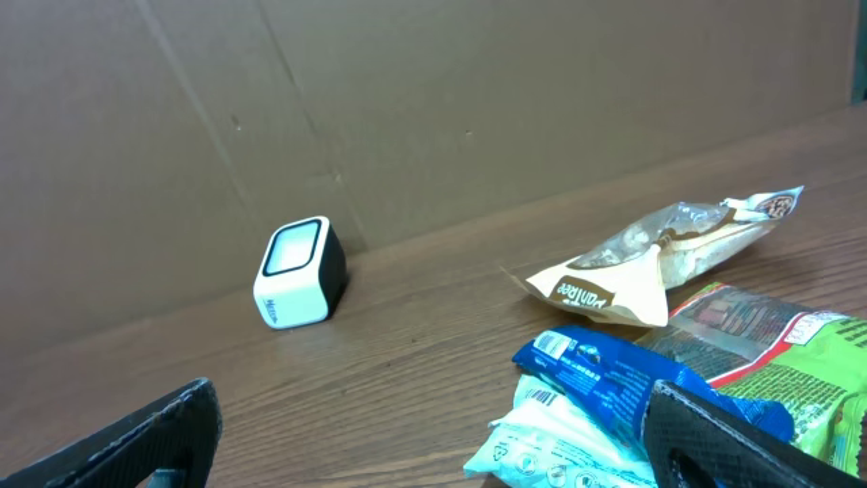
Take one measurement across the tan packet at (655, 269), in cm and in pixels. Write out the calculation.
Actual size ≈ 17.4 cm
Endpoints: (577, 311), (798, 195)
Size in pixels = sqrt((798 - 577)^2 + (311 - 195)^2) = 250 px
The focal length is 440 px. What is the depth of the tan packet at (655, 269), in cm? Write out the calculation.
Depth = focal length * actual size / size in pixels = 440 * 17.4 / 250 = 30.6 cm
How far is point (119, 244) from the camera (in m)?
0.690
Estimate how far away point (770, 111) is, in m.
0.567
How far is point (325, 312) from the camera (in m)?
0.519
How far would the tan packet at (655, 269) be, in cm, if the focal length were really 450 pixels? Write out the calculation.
Depth = focal length * actual size / size in pixels = 450 * 17.4 / 250 = 31.3 cm
